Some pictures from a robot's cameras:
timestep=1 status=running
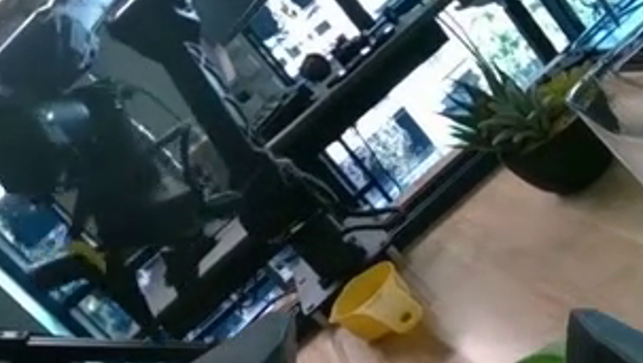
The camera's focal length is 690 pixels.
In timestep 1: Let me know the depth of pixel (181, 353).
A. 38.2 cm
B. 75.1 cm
B
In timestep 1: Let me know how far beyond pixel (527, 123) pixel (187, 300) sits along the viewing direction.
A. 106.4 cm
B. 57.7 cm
B
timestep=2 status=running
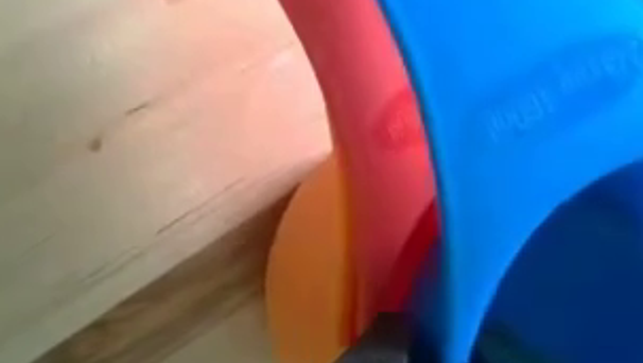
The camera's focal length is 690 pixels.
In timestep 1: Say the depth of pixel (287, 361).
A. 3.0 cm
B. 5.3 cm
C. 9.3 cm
C
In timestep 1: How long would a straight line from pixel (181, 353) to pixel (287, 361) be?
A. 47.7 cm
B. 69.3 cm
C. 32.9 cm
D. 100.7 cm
B
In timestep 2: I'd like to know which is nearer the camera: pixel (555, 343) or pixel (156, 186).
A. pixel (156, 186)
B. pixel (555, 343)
B
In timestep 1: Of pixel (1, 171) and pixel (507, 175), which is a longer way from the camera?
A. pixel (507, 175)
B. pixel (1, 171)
A
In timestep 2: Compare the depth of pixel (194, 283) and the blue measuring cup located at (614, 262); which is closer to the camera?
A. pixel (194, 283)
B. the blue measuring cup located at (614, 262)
B
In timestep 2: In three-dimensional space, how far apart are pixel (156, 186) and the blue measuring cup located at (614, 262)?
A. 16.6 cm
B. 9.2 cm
B
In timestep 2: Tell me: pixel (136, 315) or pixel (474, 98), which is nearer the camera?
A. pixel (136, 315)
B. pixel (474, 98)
B
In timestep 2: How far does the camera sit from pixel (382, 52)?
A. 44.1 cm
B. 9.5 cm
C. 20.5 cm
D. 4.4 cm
B
